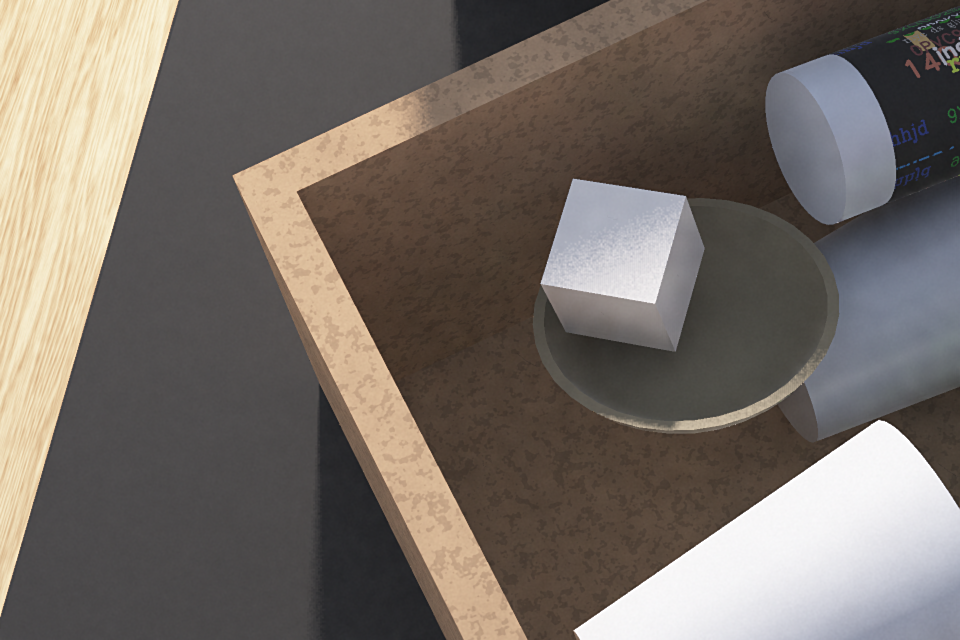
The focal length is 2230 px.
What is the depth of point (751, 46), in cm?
61.9
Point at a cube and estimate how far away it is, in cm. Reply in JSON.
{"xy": [623, 264], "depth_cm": 57.4}
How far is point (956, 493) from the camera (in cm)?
64.2
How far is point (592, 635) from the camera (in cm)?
52.3
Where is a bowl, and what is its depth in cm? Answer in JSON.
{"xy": [725, 335], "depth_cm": 60.7}
